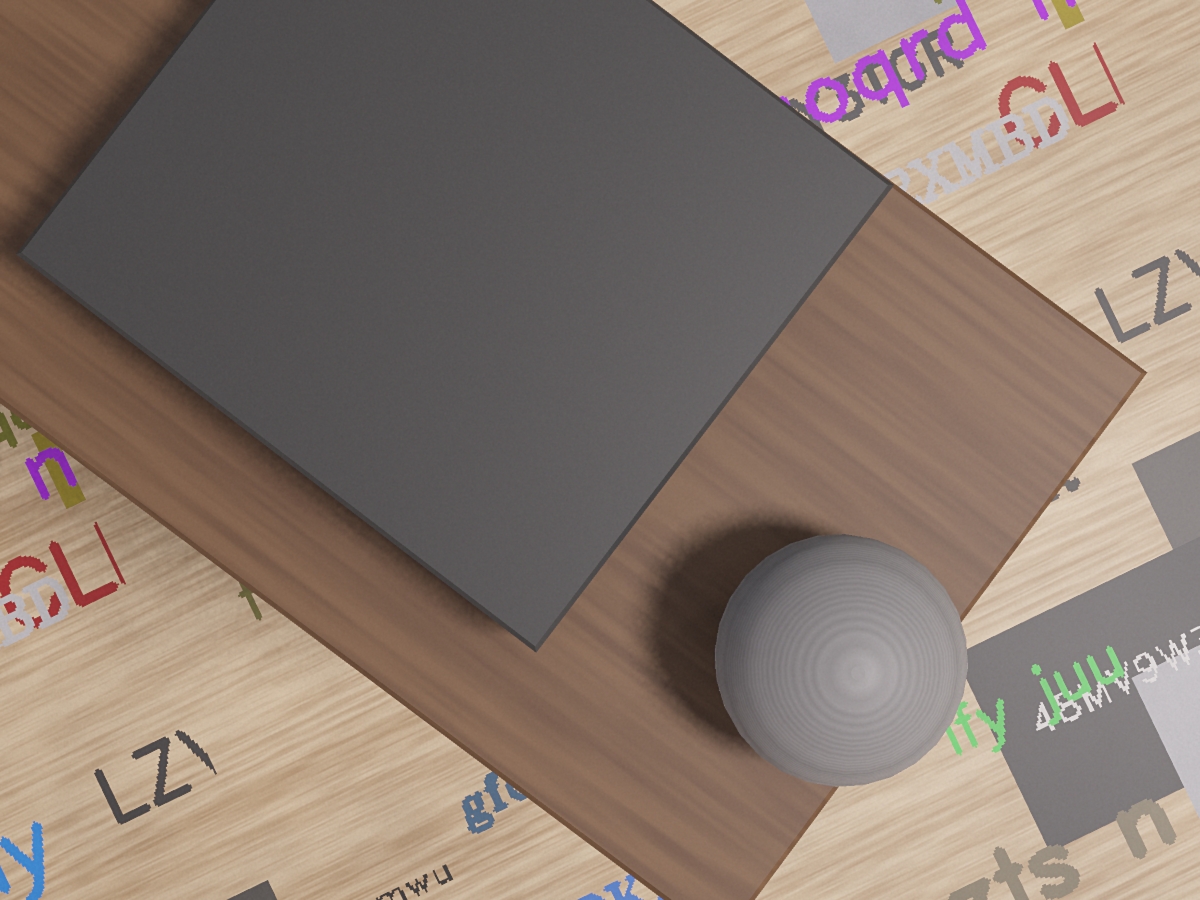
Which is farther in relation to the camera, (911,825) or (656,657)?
(911,825)

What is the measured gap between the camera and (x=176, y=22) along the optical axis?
0.317m

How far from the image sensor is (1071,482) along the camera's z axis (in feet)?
2.081

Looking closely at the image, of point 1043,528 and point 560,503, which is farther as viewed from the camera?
point 1043,528

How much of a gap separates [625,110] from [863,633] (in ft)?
0.292

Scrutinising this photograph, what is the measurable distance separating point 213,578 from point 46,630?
0.195 ft

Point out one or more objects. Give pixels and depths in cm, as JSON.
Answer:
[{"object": "box", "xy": [461, 260], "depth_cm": 29.1}]

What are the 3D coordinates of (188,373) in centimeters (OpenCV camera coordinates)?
(-6.4, -1.2, 29.0)

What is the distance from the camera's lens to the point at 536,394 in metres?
0.290

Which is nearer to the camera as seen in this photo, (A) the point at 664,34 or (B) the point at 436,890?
(A) the point at 664,34

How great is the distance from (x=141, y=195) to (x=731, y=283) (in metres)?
0.093

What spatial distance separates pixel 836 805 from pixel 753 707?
1.191 ft

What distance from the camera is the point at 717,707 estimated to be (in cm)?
31.6

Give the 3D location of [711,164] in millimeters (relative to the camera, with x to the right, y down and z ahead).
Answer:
(17, -45, 291)

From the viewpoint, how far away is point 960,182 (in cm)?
63.5

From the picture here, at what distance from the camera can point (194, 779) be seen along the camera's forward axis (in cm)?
63.3

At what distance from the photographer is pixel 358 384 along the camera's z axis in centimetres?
29.0

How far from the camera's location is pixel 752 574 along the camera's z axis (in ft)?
0.962
